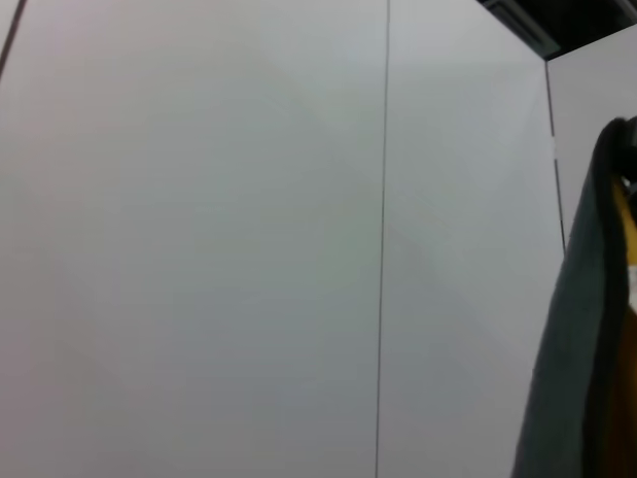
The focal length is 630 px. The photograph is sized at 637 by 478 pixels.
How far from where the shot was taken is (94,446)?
39.1 cm

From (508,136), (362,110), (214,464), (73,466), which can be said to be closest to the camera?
(73,466)

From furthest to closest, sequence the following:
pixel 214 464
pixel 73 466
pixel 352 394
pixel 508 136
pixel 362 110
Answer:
pixel 508 136, pixel 362 110, pixel 352 394, pixel 214 464, pixel 73 466

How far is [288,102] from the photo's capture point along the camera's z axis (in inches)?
23.83

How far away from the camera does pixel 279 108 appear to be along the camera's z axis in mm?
593

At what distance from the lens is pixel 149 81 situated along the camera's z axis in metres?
0.497

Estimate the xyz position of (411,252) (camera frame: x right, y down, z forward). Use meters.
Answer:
(0.100, 0.015, 0.675)

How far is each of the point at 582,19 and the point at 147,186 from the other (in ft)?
9.310

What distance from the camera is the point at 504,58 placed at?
0.985 meters

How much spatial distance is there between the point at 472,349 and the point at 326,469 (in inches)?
10.29

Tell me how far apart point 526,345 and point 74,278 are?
1.868 feet

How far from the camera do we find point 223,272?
19.48 inches

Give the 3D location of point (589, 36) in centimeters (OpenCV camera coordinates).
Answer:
(123.0, -92.1, 289.4)

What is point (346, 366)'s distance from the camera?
0.560 meters

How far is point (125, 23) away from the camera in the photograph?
49.7 cm

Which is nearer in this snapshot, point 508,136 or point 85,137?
point 85,137

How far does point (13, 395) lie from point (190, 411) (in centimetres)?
11.9

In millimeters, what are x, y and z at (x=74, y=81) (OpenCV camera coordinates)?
(-175, -113, 452)

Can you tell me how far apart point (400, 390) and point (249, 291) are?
0.633 ft

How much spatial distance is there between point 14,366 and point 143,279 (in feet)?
0.335

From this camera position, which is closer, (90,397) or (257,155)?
(90,397)

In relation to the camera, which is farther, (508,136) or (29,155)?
(508,136)

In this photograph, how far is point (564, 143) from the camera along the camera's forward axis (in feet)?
3.301
